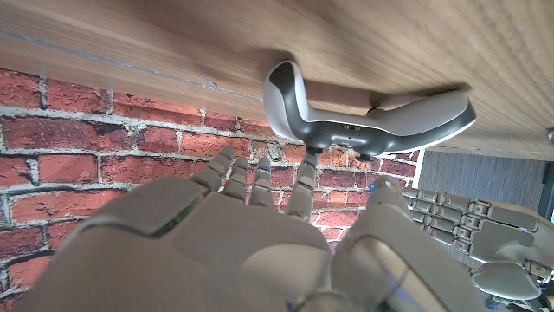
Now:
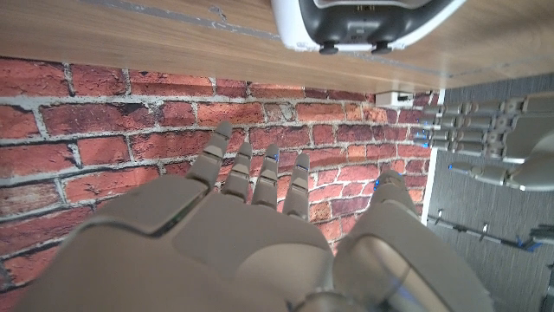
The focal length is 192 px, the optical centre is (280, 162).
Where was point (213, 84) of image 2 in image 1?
[202, 114]
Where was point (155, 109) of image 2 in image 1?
[135, 132]
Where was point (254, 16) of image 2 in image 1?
[246, 88]
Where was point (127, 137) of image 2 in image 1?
[99, 157]
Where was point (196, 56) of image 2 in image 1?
[185, 97]
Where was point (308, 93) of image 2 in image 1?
hidden
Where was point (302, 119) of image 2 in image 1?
[288, 160]
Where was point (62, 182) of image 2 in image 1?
[11, 199]
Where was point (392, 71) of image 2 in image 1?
hidden
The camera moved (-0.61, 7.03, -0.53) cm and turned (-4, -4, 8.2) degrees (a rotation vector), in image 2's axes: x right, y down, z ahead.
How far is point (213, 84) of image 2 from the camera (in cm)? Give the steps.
In image 1: (202, 114)
Lens distortion: small, but non-square pixels can throw off triangulation
Estimated depth ≈ 51.4 cm
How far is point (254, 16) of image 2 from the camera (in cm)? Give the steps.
In image 1: (246, 88)
Lens distortion: small, but non-square pixels can throw off triangulation
Estimated depth ≈ 22.8 cm
